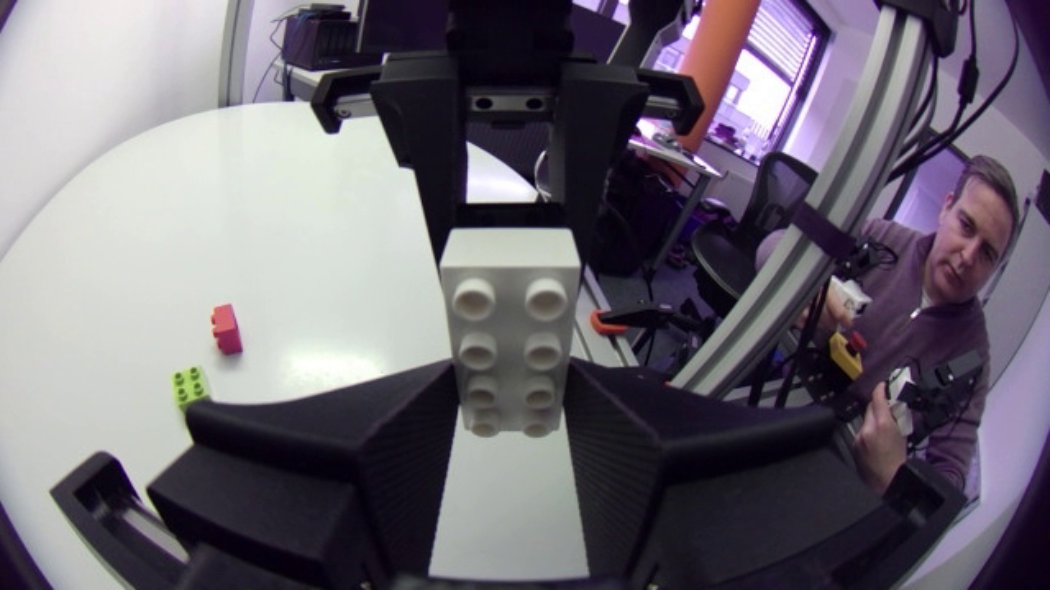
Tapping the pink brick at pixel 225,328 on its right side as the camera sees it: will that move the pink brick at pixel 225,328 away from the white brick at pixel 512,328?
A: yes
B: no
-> A: yes
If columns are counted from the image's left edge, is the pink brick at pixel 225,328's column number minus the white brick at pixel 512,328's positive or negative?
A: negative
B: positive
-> A: negative
